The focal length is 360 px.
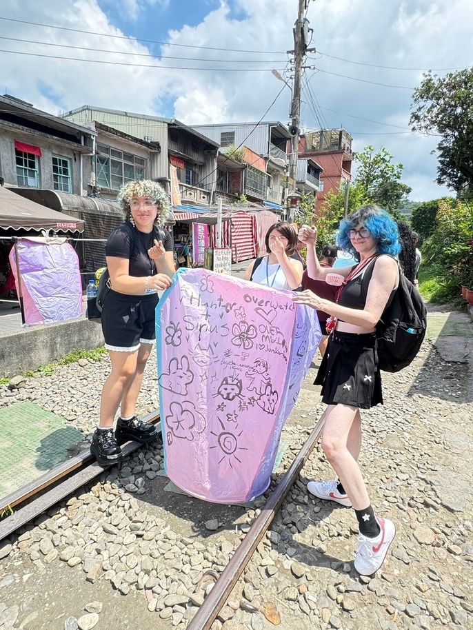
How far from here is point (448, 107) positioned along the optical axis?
2491cm

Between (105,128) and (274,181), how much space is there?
23.8 m

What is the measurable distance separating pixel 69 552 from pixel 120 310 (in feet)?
5.36

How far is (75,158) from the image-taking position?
14.9 meters

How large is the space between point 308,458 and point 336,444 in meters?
1.32

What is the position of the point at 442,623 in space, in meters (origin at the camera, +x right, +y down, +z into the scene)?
(1.12, 1.67, 1.96)

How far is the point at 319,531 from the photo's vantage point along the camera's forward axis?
8.42 ft

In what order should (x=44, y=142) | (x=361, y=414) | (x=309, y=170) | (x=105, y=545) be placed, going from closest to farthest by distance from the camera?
(x=105, y=545), (x=361, y=414), (x=44, y=142), (x=309, y=170)

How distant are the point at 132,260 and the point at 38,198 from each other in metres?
11.7

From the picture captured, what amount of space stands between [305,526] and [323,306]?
5.44 ft

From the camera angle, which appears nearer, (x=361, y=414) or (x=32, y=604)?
(x=32, y=604)

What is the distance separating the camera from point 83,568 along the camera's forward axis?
2.19 m

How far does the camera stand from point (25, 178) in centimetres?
1323

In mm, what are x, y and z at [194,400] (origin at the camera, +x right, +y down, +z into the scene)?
(-299, 605, 2545)

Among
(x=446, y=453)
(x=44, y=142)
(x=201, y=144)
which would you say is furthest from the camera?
(x=201, y=144)

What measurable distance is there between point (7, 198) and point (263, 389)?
33.1 feet

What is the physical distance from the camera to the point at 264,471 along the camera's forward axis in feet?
8.57

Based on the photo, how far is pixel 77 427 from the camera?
3.84 meters

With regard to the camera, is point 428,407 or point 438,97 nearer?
point 428,407

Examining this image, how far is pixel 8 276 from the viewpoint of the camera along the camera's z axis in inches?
421

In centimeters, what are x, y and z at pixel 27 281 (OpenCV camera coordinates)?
(-398, -64, 689)

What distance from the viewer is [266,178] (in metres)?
32.2

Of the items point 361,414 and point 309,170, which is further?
point 309,170
